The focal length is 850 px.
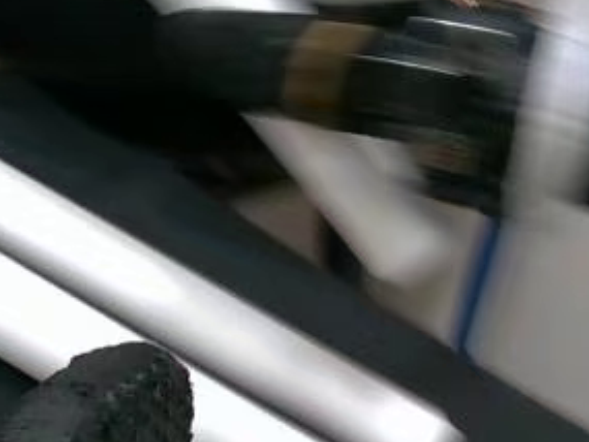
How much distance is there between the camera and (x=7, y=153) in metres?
0.381

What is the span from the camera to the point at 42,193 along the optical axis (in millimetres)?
337

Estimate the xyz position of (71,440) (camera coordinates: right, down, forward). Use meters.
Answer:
(-0.019, 0.019, 0.073)

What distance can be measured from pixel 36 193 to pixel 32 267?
0.117 feet

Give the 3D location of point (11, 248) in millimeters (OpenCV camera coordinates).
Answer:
(-100, 11, 316)

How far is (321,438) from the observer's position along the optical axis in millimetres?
270

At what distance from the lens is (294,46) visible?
0.244 metres

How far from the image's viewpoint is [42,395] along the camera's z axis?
8.3cm

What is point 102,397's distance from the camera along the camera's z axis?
0.080 m

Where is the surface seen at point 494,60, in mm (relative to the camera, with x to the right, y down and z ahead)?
(54, -43, 225)

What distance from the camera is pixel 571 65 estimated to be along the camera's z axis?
8.57 inches

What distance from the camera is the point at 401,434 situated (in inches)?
10.29

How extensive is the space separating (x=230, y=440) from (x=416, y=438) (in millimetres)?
59

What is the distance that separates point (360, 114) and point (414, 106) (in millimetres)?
16

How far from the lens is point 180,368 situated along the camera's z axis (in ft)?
0.319

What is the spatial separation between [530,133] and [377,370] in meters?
0.117

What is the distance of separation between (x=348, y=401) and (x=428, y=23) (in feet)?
0.392
